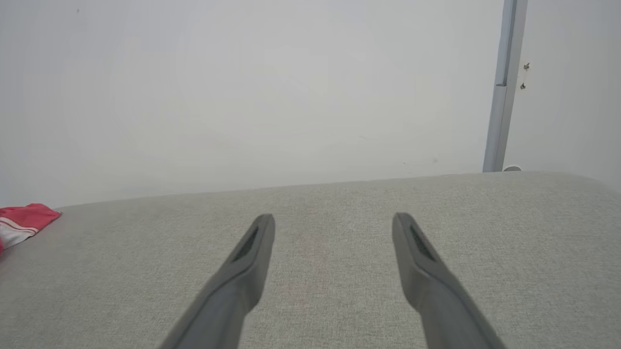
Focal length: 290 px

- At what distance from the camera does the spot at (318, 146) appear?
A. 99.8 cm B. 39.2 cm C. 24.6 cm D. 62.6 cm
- D
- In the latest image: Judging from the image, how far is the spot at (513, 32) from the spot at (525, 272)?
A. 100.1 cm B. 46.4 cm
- B
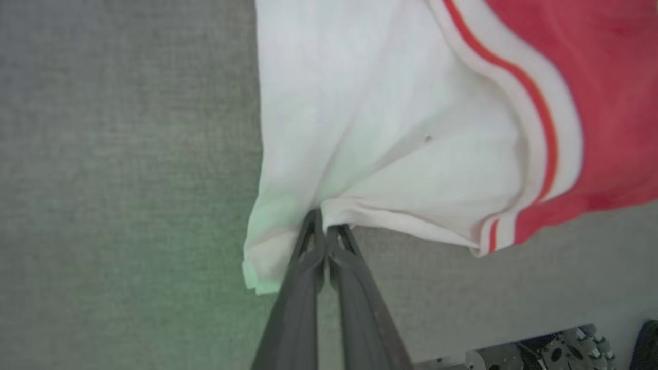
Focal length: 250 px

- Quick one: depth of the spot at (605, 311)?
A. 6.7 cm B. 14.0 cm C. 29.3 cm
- B
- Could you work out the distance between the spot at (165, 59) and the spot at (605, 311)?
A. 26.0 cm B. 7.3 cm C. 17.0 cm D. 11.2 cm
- A
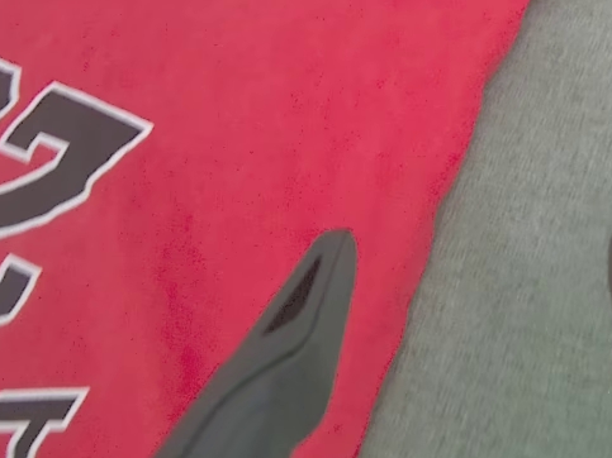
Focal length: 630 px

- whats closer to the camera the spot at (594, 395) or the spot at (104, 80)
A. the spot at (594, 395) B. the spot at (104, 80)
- A
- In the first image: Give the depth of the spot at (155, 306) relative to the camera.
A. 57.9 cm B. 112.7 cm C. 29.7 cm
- C
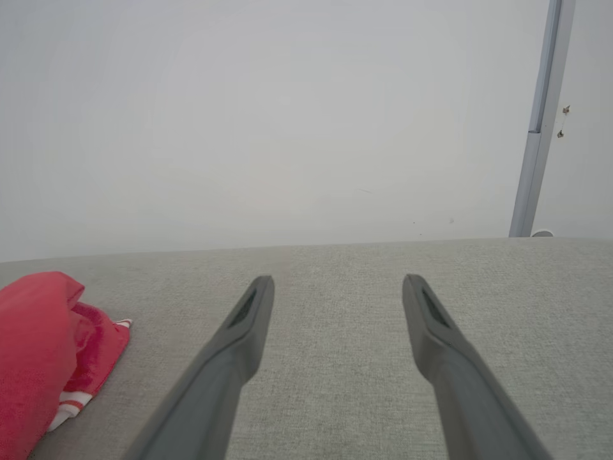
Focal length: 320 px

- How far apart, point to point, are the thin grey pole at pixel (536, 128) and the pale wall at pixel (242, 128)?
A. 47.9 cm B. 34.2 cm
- A
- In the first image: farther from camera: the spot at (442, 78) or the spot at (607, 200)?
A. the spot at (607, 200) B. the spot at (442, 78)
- B
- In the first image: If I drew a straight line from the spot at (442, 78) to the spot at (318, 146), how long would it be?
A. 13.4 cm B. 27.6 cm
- B
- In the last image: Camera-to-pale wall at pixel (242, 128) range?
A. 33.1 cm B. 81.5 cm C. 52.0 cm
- C
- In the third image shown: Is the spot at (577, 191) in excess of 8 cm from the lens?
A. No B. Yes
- B
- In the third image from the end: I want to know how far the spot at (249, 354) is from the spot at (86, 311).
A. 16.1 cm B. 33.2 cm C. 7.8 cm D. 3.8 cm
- C
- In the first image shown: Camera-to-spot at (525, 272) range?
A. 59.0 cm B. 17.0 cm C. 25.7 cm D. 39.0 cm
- C
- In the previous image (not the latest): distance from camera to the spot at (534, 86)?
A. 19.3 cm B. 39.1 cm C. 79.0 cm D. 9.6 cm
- A
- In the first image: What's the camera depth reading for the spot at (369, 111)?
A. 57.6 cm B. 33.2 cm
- A
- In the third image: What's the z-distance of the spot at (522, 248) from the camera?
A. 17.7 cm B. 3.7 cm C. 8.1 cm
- A
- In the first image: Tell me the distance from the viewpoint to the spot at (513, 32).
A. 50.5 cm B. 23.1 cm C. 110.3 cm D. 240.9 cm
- A
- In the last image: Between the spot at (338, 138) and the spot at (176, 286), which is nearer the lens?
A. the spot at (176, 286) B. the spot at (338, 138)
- A
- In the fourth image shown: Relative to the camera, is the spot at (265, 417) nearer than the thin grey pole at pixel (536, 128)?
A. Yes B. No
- A
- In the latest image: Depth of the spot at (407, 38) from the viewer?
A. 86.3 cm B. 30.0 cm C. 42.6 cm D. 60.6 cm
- C
